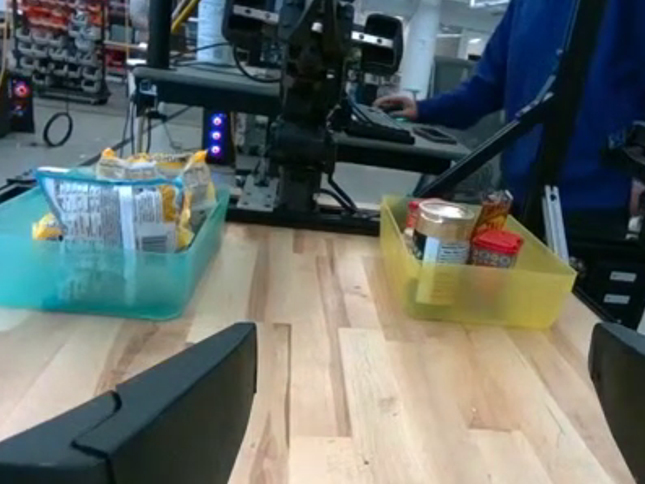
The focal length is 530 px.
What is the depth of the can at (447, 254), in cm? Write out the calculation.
Actual size ≈ 5.1 cm
Edges: (417, 249), (466, 258)
Apparent size = √((466 - 417)² + (258 - 249)²) = 50 px
Depth = focal length × actual size / apparent size = 530 × 5.1 / 50 = 54.1 cm
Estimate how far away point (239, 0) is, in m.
0.548
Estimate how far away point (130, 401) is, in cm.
7.0
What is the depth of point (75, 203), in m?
0.422
